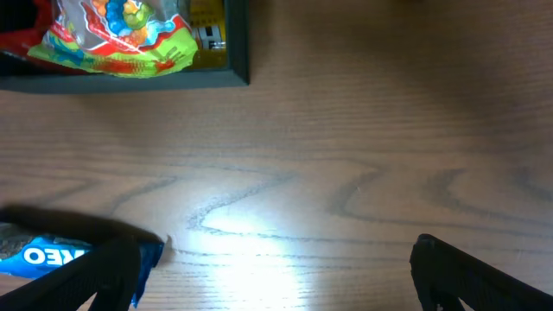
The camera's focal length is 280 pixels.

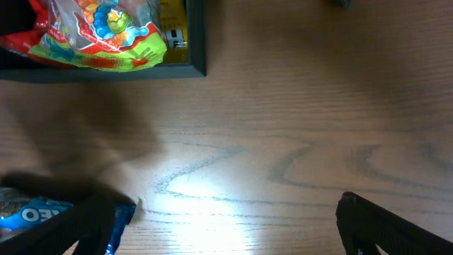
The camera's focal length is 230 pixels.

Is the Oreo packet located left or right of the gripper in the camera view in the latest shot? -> Left
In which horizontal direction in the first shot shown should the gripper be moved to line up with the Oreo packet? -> Left
